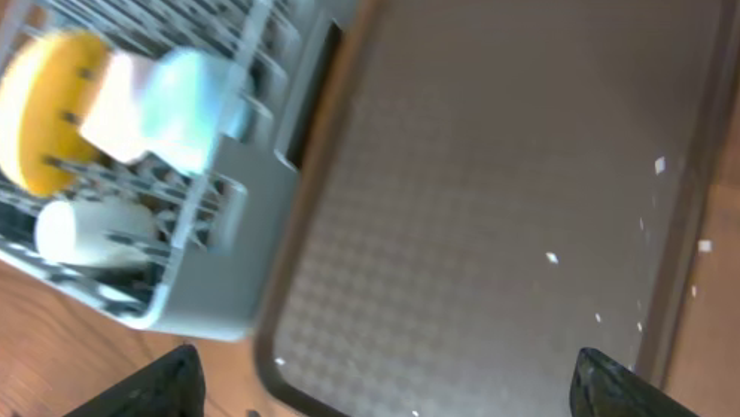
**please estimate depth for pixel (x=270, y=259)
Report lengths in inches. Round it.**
About 18 inches from the camera.

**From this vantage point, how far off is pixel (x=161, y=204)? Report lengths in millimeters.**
530 millimeters from the camera.

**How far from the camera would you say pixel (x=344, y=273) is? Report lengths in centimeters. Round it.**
About 41 centimeters from the camera.

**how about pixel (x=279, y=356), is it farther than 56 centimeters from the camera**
no

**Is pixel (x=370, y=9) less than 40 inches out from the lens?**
yes

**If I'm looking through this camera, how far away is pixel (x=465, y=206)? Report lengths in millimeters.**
Depth: 373 millimeters.

